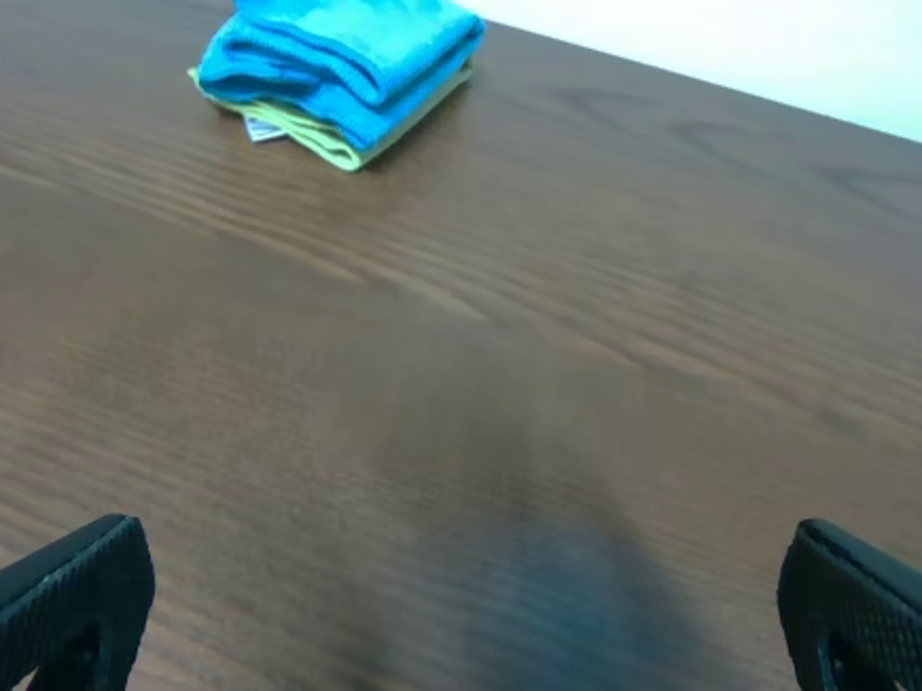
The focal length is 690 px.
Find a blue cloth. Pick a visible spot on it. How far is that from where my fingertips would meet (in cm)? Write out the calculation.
Where the fingertips would meet: pixel (454, 556), depth ~ 9.5 cm
Blue cloth: pixel (340, 43), depth ~ 35.0 cm
Forward = object depth - fingertip depth = 35.0 - 9.5 = 25.5 cm
Right of the fingertips ~ -6.1 cm
Down from the fingertips ~ -17.1 cm
Total distance = sqrt(forward**2 + right**2 + down**2) = sqrt(25.5**2 + (-6.1)**2 + (-17.1)**2) = 31.3 cm
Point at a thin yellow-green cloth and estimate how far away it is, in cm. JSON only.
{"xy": [312, 132], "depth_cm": 38.2}
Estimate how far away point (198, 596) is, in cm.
21.5
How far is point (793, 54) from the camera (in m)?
0.554
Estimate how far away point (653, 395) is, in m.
0.310
